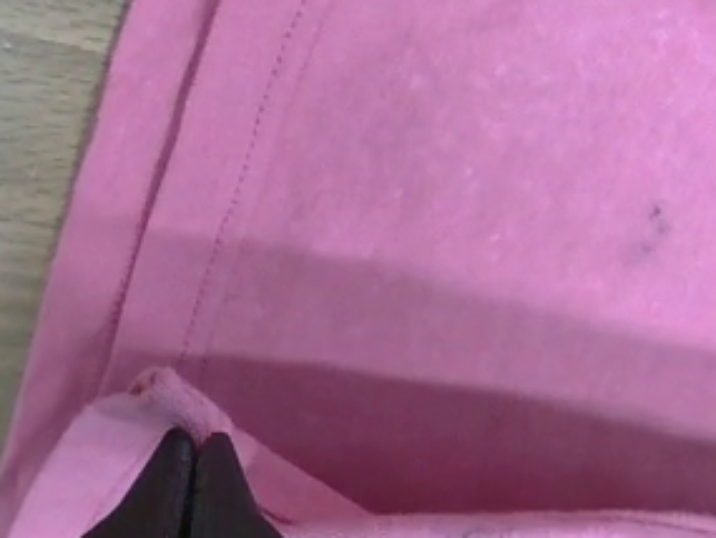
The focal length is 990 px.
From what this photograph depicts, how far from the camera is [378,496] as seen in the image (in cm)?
21.9

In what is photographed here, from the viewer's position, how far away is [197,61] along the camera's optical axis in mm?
168

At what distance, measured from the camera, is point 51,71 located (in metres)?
0.167

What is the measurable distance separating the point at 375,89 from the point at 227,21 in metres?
0.030

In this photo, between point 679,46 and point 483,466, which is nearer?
point 679,46

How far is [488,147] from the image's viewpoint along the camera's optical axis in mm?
192

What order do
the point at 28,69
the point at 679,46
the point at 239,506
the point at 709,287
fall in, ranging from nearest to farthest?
the point at 239,506 → the point at 28,69 → the point at 679,46 → the point at 709,287

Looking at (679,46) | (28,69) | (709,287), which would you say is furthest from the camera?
(709,287)

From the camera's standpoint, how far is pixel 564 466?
0.230 m

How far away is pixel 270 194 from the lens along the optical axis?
18.2cm

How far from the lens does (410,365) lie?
0.206m

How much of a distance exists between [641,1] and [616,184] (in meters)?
0.035

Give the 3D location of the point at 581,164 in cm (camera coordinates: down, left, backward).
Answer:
(-2.0, -4.3, -19.9)

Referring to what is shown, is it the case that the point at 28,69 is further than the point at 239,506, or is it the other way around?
the point at 28,69

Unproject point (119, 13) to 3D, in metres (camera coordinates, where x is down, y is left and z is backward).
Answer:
(-0.043, 0.041, -0.166)

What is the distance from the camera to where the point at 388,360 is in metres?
0.204

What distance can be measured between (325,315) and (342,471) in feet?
0.128

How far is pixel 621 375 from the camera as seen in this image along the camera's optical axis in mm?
221

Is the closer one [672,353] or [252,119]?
[252,119]

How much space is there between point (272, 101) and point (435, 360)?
0.066 meters

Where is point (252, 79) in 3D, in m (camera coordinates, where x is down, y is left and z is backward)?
(-0.033, 0.019, -0.172)

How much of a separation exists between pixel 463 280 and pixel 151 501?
10.4 centimetres

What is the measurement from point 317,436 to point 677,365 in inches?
3.17
